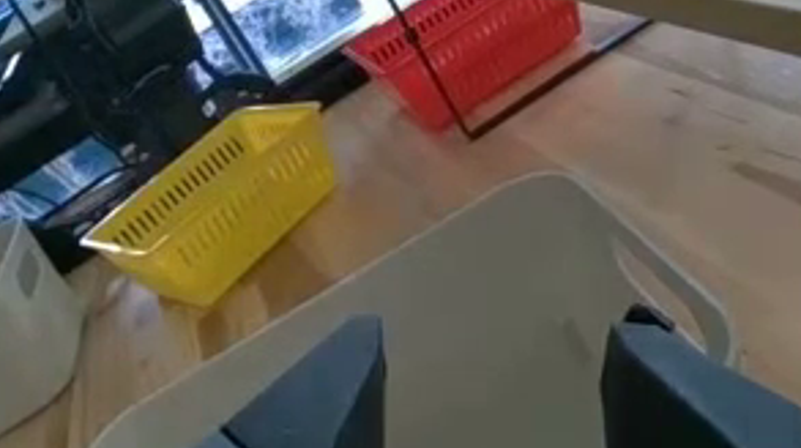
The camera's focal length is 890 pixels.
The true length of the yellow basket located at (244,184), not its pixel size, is 15.1 centimetres.
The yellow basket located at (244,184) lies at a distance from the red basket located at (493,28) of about 19.0 centimetres.
